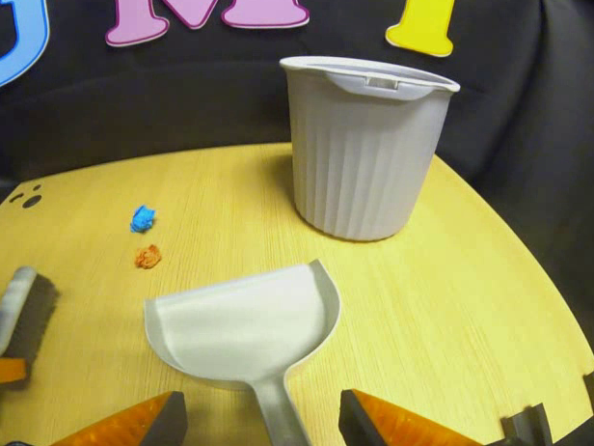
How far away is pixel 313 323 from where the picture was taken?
30.1 centimetres

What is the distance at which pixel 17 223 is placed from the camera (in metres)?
0.416

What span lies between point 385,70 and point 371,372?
1.472 ft

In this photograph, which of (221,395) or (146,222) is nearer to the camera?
(221,395)

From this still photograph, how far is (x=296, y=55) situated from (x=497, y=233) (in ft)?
1.633

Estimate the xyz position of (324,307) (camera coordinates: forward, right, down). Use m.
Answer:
(0.316, 0.031, 0.101)

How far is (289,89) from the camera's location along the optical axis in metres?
0.337

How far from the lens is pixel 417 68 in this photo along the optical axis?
53.1 cm

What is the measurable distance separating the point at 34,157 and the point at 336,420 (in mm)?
786

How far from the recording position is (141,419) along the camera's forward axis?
0.296 feet

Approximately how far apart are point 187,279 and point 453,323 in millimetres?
323

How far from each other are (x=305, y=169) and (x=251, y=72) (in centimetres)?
28.8

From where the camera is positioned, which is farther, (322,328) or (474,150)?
(474,150)

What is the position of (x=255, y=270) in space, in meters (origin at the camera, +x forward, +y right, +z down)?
(0.365, -0.050, 0.065)

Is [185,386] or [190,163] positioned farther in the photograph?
[190,163]

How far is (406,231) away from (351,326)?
0.674ft

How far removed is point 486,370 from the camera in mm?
254

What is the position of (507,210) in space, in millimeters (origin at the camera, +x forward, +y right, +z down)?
(675, 556, -59)

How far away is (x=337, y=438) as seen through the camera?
20.2 centimetres

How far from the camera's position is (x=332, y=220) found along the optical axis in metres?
0.398

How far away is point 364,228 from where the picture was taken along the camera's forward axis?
392mm

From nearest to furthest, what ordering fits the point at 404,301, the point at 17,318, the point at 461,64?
the point at 17,318 < the point at 404,301 < the point at 461,64

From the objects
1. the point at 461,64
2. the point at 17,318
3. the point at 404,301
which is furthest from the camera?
the point at 461,64
